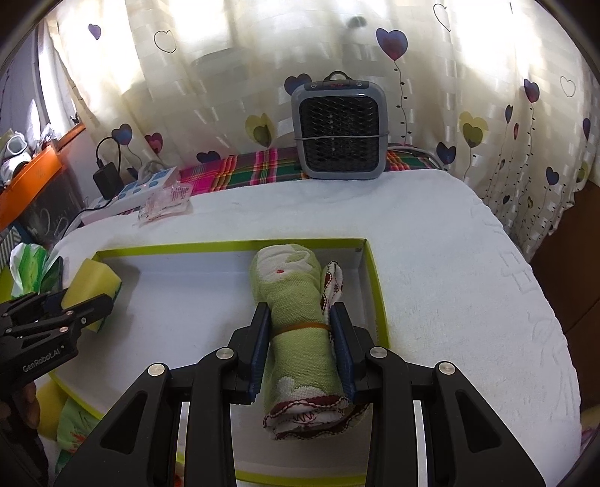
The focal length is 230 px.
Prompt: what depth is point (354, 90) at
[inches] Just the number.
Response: 8.2

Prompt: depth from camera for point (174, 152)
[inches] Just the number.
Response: 15.3

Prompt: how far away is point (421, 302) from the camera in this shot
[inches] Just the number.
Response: 6.0

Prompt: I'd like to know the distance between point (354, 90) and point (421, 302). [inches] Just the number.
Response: 8.9

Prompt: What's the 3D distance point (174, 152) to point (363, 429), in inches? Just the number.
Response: 20.0

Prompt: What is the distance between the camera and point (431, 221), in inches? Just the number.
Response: 8.3

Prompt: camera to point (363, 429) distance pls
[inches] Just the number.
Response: 3.9

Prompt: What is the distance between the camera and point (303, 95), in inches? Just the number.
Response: 8.9

